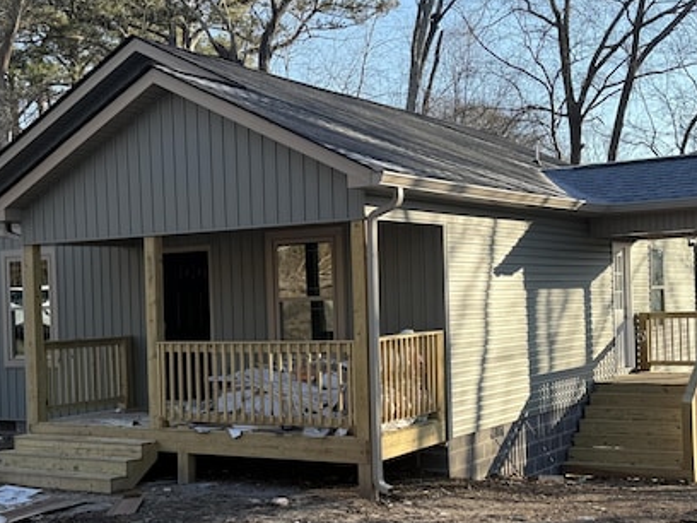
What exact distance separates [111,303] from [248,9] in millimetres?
16416

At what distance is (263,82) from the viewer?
1282cm

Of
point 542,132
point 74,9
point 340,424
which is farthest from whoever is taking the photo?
point 542,132

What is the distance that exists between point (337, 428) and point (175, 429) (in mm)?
1958

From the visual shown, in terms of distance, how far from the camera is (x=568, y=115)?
32.6 metres

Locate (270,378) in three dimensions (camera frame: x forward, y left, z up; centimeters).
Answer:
(1005, 79, -119)

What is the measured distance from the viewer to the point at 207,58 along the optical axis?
43.2 ft

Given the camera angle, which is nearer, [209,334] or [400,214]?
[400,214]

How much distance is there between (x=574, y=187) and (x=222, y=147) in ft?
21.5

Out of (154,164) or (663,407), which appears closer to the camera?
(154,164)

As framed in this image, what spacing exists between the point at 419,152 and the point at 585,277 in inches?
170

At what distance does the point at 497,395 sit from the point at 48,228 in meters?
5.69

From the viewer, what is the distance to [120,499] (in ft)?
32.2

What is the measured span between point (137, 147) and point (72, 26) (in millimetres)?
15857

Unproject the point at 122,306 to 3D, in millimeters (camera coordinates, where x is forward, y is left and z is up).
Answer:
(13451, 3086, -615)

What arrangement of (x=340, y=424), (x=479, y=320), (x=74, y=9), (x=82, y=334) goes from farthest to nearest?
(x=74, y=9) → (x=82, y=334) → (x=479, y=320) → (x=340, y=424)

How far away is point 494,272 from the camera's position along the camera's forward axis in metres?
12.0

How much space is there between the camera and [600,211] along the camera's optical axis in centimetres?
1389

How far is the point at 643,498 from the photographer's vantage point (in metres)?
10.2

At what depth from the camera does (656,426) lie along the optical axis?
13903 mm

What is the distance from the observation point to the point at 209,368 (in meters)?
11.3

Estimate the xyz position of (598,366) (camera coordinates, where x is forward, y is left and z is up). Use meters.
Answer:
(15.16, -3.75, -1.59)

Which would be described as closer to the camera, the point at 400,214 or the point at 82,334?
the point at 400,214
